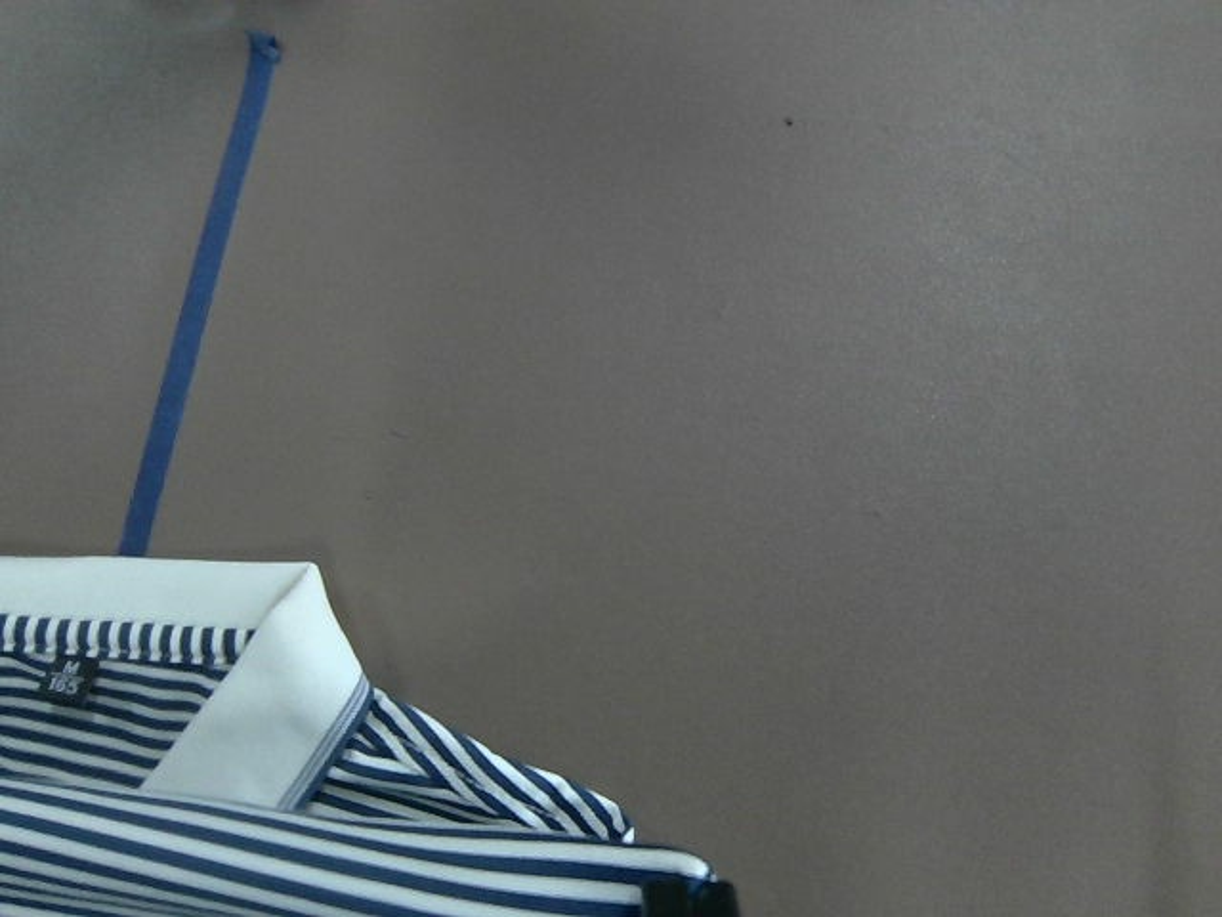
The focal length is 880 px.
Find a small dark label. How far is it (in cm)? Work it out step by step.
Pixel: (69, 677)
Opposite edges: (59, 701), (76, 657)
Span in pixels = √((76 − 59)² + (701 − 657)²) = 47 px
Real span ≈ 1.4 cm
Distance = focal length × real span / span in pixels = 880 × 1.4 / 47 = 26.2 cm
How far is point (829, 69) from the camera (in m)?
0.286
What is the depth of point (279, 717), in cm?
25.2
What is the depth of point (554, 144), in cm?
29.3
